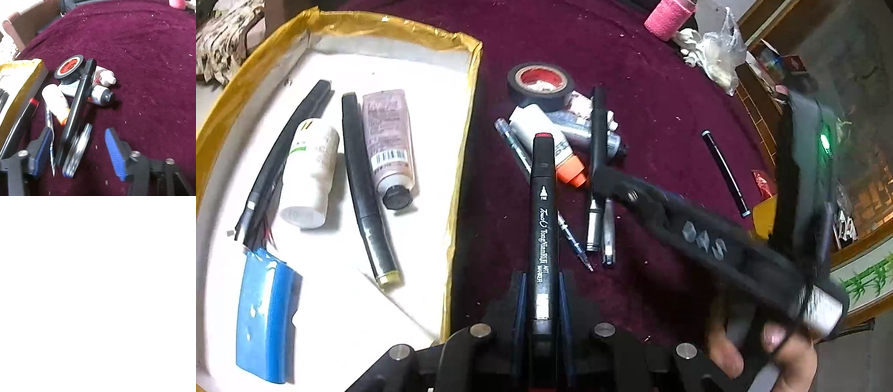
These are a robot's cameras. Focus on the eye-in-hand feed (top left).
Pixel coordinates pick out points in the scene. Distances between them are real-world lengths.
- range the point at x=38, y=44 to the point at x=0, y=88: 207 mm.
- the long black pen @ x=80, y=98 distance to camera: 144 mm.
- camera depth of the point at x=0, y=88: 229 mm.
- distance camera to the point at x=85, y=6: 530 mm.
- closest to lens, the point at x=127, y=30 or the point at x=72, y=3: The point at x=127, y=30.
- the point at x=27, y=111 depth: 125 mm.
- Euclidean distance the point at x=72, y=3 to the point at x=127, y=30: 1439 mm.
